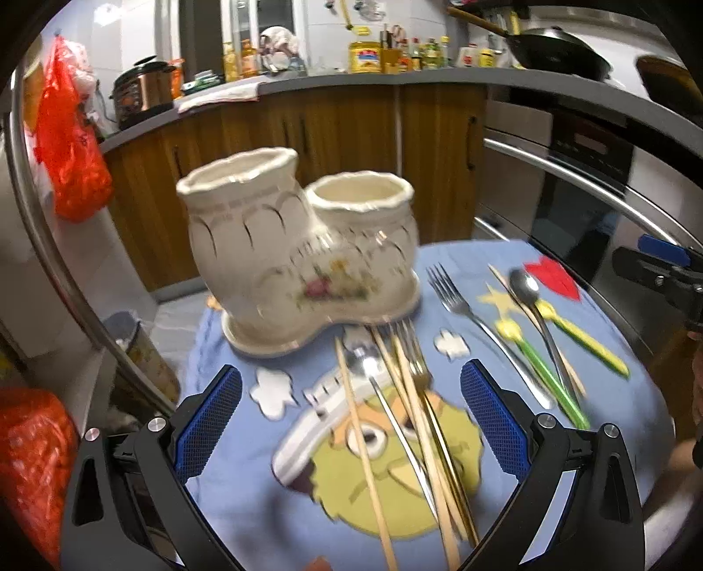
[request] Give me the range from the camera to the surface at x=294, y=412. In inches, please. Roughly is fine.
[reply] 7 inches
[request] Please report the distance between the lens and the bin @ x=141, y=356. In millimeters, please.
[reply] 554 millimeters
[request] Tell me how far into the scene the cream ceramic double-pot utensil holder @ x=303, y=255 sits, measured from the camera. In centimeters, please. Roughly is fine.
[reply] 17 centimeters
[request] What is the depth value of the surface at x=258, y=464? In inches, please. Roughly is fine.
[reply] 6 inches
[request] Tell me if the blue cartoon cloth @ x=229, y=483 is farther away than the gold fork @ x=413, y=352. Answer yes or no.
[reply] no
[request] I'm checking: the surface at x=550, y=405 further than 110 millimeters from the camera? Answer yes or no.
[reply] yes
